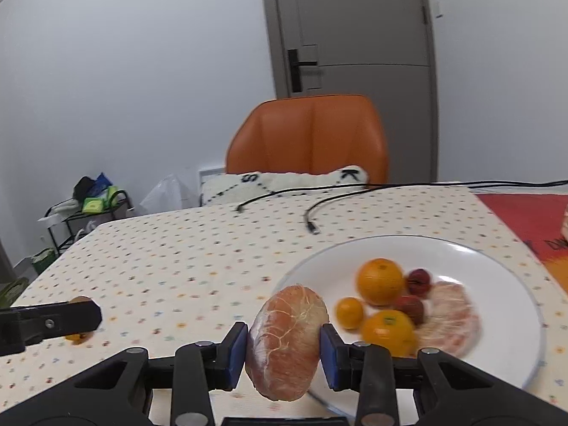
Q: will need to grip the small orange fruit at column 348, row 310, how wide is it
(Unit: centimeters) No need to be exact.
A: 2 cm
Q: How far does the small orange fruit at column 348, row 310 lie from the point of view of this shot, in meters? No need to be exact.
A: 0.24 m
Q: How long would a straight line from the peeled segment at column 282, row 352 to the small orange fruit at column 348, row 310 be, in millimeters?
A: 128 mm
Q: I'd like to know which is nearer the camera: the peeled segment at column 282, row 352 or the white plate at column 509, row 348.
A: the peeled segment
